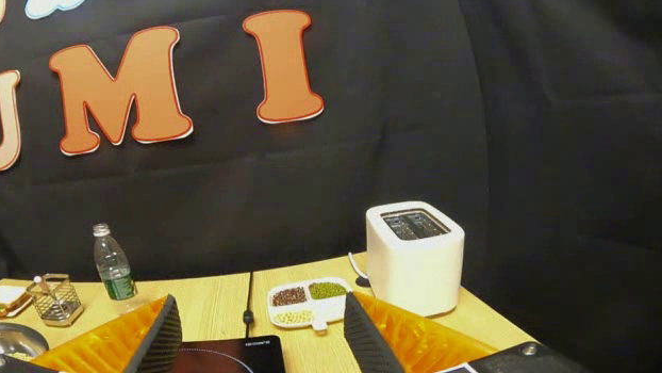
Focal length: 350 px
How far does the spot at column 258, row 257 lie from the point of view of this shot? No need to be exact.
910 mm
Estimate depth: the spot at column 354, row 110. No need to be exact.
879 mm
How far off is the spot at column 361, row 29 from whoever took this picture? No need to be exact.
834 mm
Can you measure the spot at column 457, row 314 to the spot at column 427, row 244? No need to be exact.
179 mm
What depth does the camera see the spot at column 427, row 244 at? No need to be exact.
482 mm
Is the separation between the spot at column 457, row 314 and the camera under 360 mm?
no
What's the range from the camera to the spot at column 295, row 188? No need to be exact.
890 mm
